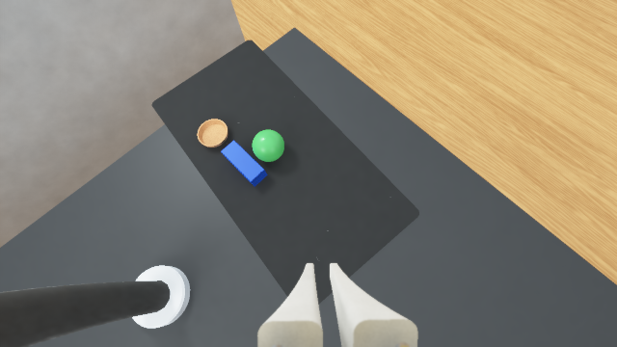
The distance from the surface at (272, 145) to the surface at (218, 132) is 13.7 centimeters.
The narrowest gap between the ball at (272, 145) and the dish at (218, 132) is 6.1 centimeters.
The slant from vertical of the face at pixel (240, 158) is 90°.
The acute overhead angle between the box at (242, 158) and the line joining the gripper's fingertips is 46°.
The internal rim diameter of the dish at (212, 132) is 5.4 centimeters.
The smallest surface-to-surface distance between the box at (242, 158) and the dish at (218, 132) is 2.2 centimeters.
